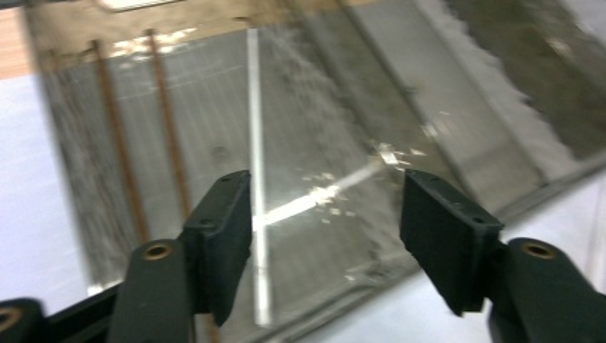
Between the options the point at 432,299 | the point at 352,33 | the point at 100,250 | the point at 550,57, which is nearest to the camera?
the point at 100,250

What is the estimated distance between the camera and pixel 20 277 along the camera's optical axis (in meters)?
0.184

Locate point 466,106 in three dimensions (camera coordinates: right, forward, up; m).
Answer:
(0.158, 0.298, 0.063)

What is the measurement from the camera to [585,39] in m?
0.375

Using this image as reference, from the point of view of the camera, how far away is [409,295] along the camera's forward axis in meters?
0.222

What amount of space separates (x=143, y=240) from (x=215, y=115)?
0.107 metres

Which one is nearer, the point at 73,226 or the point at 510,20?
the point at 73,226

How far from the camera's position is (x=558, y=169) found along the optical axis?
11.42 inches

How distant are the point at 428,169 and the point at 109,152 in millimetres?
248

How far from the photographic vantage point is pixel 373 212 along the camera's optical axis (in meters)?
0.241

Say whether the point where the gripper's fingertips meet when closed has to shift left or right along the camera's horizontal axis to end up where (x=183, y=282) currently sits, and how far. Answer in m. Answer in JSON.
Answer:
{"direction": "left", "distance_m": 0.031}

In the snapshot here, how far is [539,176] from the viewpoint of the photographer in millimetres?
282

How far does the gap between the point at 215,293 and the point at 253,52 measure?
0.248 m

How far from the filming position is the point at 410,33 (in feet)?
1.061

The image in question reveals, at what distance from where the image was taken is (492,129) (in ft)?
0.961

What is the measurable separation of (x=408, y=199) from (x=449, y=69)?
0.269 metres

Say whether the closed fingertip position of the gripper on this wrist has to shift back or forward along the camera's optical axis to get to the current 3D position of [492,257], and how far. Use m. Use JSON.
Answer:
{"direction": "back", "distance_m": 0.044}

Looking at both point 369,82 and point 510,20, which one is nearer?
point 369,82

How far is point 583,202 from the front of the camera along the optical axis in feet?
0.922

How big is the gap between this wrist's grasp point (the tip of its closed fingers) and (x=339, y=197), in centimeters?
12.8

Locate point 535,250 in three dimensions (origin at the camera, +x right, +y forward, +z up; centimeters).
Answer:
(4.9, 6.5, -1.7)

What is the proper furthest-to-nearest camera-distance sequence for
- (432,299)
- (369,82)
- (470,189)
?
(369,82) → (470,189) → (432,299)

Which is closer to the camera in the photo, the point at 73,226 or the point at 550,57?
the point at 73,226

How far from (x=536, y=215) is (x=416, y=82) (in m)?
0.158

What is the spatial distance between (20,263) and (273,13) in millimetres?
276

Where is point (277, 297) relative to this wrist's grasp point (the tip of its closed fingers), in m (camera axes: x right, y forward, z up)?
(-0.026, 0.091, -0.076)

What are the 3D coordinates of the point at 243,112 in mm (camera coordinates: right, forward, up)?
(-48, 253, 49)
